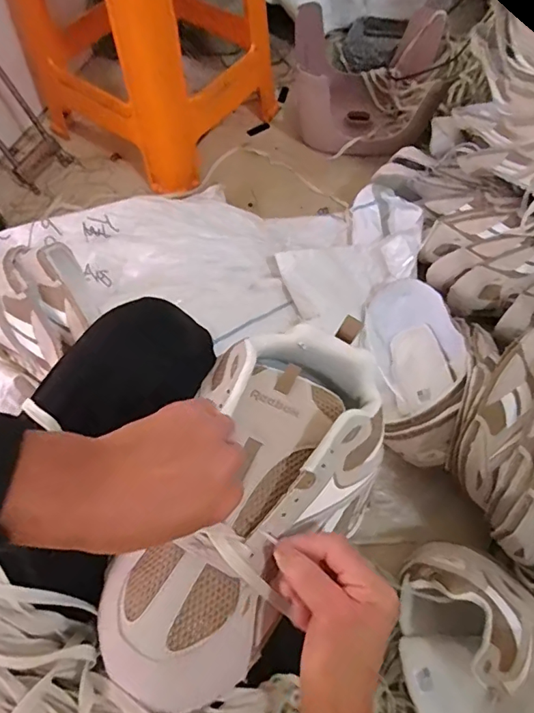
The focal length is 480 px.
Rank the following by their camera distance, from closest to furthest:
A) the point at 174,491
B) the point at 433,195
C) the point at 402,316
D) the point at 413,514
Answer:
the point at 174,491, the point at 413,514, the point at 402,316, the point at 433,195

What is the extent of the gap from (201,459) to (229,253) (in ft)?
1.870

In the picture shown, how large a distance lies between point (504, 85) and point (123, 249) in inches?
23.36

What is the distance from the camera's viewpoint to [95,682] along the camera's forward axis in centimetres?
29.6

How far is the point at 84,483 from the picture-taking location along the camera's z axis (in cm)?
21.6

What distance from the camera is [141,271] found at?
0.744 m

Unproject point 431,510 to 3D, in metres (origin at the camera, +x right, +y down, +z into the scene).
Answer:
(0.253, 0.236, 0.731)

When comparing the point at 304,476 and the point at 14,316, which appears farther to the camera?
the point at 14,316

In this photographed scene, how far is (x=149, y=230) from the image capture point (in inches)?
30.29

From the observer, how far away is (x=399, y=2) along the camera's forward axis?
116.9 centimetres

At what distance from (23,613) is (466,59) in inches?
44.67

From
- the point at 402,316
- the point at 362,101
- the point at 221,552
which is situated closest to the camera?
the point at 221,552

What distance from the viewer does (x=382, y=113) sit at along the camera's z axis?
1.060 metres

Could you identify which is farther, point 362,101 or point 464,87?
point 362,101

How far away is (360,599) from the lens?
0.271m

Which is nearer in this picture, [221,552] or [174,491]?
[174,491]

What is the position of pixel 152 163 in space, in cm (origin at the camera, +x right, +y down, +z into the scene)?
(-21.2, -35.8, 89.3)

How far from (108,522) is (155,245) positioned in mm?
603

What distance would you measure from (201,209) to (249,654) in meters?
0.691

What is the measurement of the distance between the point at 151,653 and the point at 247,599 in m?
0.063

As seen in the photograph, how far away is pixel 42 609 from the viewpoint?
1.007 ft

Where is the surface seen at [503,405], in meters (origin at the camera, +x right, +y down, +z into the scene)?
(0.285, 0.059, 0.570)

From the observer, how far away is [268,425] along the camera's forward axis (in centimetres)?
34.1
